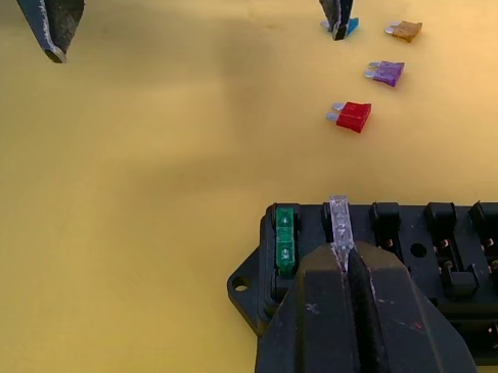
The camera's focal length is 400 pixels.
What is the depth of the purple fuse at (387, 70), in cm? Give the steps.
Real size ≈ 2.1 cm
Edge pixels: (368, 64), (401, 76)
Size in the image = √((401 − 368)² + (76 − 64)²) = 35 px
Distance from the camera = focal length × real size / size in the image = 400 × 2.1 / 35 = 24.0 cm
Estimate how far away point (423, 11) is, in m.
0.27
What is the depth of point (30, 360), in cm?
12.4
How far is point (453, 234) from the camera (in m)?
0.13
